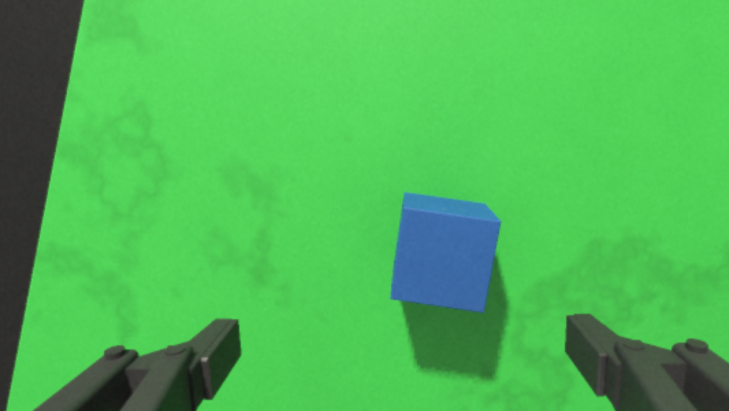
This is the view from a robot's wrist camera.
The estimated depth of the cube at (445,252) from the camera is 147 mm.
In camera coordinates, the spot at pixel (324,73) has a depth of 171 mm.
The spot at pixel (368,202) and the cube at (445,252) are 43 mm apart.
